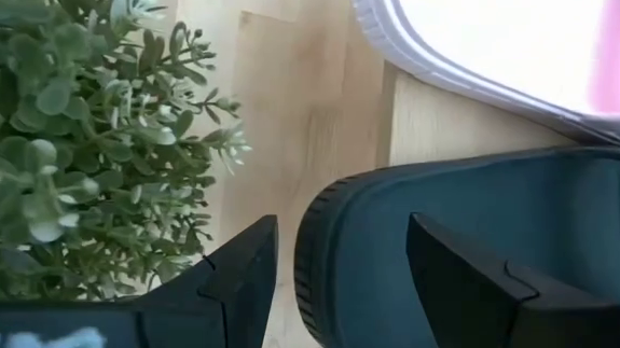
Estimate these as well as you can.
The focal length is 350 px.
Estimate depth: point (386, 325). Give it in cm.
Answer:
13.8
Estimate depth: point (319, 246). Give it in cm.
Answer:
12.7
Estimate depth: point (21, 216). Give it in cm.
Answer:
8.2
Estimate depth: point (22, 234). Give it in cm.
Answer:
8.3
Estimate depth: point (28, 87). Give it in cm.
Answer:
8.1
